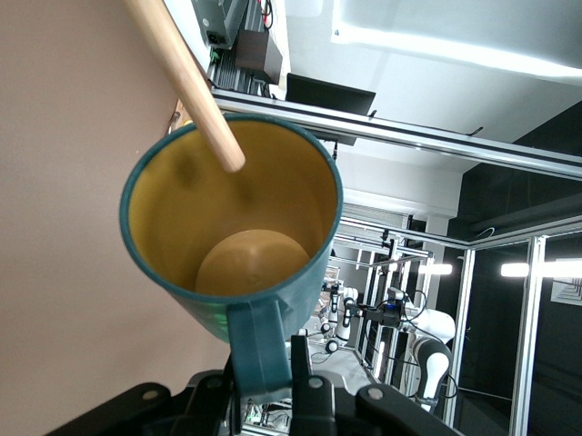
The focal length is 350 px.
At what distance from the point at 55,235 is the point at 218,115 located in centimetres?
40.9

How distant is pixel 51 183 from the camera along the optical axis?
40.5cm

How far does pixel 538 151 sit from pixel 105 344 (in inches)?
37.33

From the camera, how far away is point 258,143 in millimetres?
155

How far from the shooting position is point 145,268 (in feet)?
0.36

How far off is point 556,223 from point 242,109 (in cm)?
124.3

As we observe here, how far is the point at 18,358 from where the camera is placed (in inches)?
16.00

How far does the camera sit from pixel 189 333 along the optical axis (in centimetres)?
105.5

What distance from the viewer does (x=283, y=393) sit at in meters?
0.12

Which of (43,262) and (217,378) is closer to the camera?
(217,378)

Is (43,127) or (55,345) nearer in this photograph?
(43,127)

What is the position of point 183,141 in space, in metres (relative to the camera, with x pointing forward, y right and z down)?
(0.142, -0.045, -0.033)

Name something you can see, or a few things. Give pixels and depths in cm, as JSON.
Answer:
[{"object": "cup", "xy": [232, 219], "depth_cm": 19.9}]

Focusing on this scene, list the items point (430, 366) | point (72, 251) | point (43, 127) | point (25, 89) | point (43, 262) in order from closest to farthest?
point (25, 89), point (43, 127), point (43, 262), point (72, 251), point (430, 366)

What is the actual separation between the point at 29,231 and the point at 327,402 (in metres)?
0.41

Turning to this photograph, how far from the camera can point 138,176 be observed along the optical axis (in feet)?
0.42

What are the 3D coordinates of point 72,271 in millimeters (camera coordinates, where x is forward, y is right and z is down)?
(469, -297, 66)

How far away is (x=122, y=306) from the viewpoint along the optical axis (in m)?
0.62
